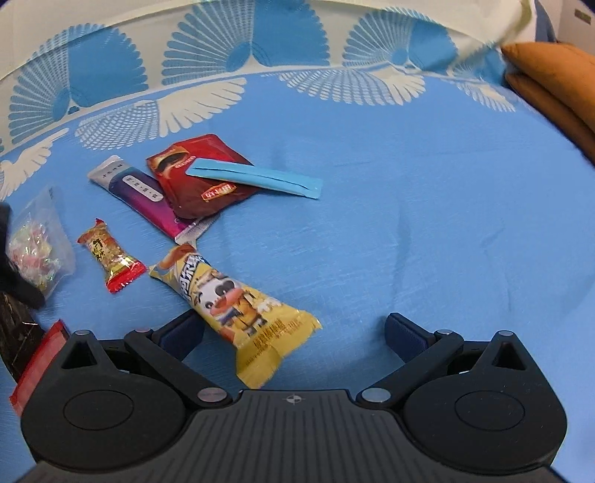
depth of the yellow cartoon snack pack at pixel column 238, row 308
In inches, please. Roughly is fine. 4 inches
Check whether the distance from the camera to the blue stick at pixel column 257, row 179 exceeds 4.9 inches. (yes/no) yes
How far from the camera would you say the blue cloth at pixel column 428, row 208 is, in inches? Roughly is fine. 8 inches
Camera distance of the purple-silver bar at pixel column 145, row 195, in inches? Roughly is fine. 7 inches
Compute the depth of the small red-gold candy at pixel column 109, row 255 in camera coordinates. In inches, please. Roughly is fine. 6 inches
